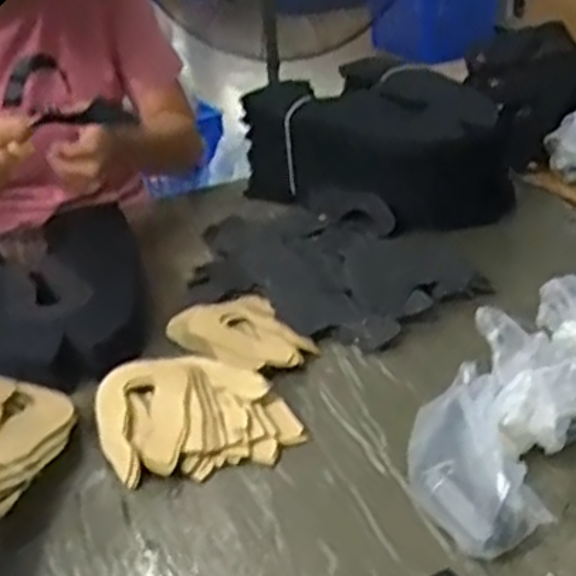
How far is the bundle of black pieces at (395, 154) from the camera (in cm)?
109.0
